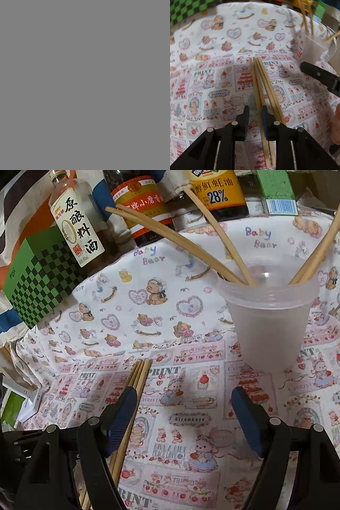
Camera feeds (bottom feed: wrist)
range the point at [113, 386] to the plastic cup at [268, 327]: 8.9in.
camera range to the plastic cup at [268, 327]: 4.3in.
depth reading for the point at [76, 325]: 10.6in.
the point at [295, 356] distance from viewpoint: 5.3in.
